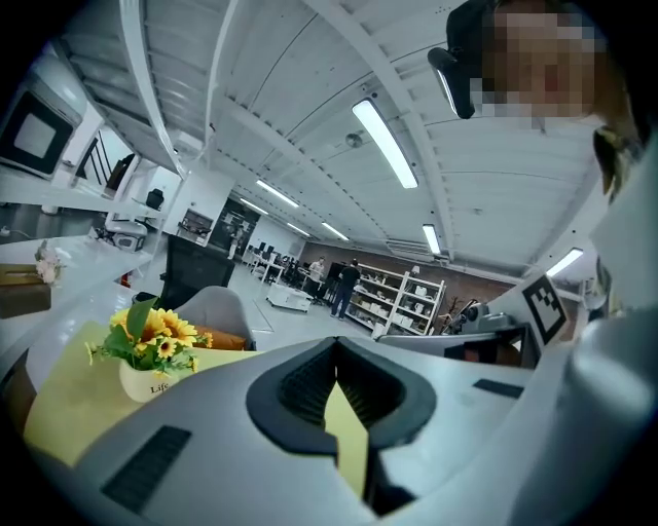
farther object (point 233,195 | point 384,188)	point 233,195
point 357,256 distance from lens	5.26 metres
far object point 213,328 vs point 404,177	point 404,177
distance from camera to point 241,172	3.58 metres
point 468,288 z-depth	3.06 metres
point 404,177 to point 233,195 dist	4.76 metres
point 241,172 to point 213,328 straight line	4.41 metres
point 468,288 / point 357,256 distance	3.41 metres
